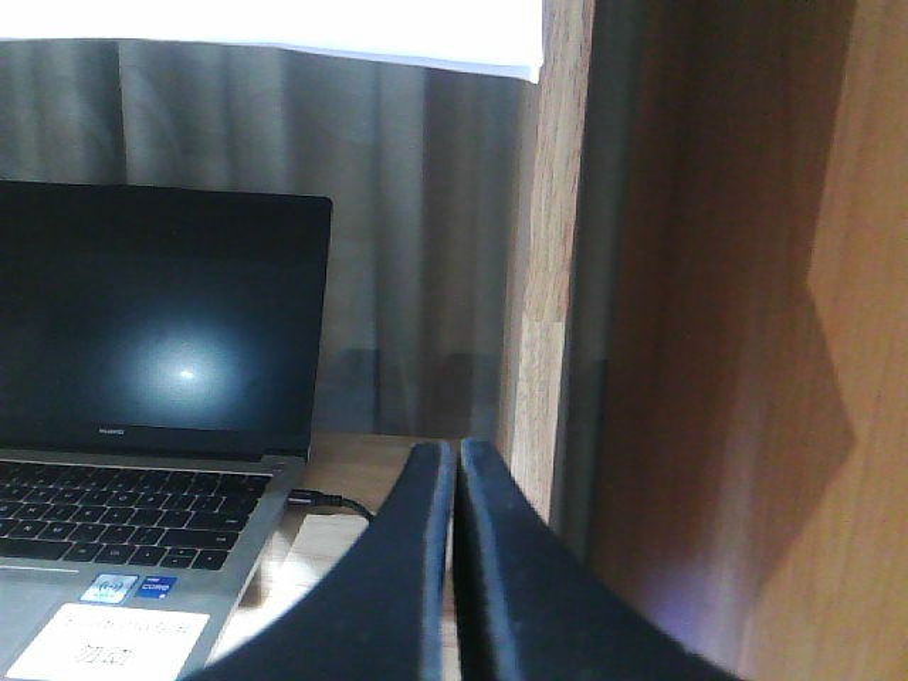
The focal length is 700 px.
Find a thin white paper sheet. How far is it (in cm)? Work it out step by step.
Location: (90, 641)
Edges: (33, 641), (195, 641)
Apparent size = 195 - 33 = 162 px
True size: about 7.9 cm
Distance = focal length * true size / apparent size = 700 * 7.9 / 162 = 34.1 cm
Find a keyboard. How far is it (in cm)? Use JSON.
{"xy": [82, 514], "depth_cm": 45.3}
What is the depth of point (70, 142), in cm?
65.6
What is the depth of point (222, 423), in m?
0.540
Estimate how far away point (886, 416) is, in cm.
31.9
